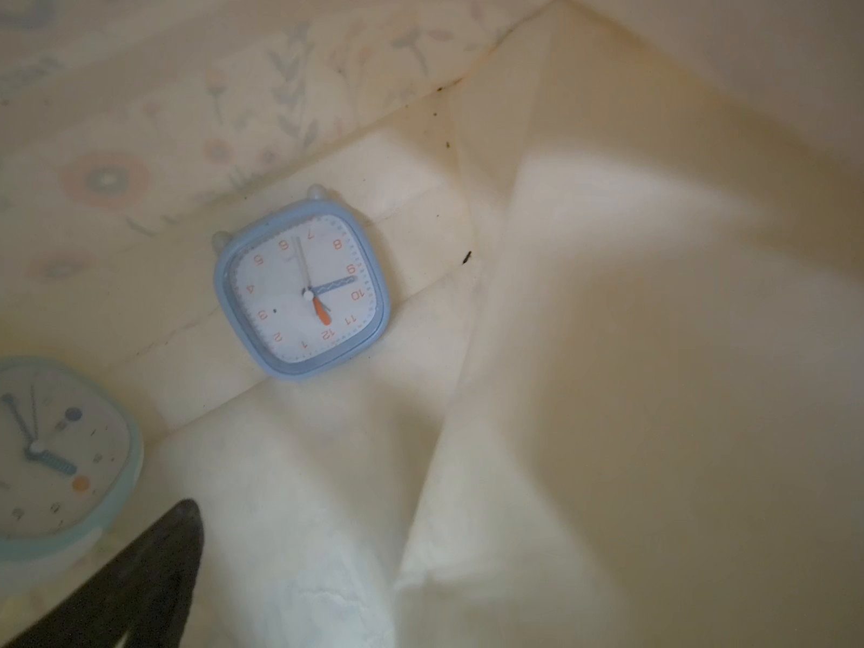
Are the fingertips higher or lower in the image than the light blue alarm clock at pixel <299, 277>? lower
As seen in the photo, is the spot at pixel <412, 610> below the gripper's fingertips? yes
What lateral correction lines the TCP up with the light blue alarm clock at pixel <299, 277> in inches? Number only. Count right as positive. -2.4
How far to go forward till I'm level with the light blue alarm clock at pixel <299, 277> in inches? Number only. 7.5
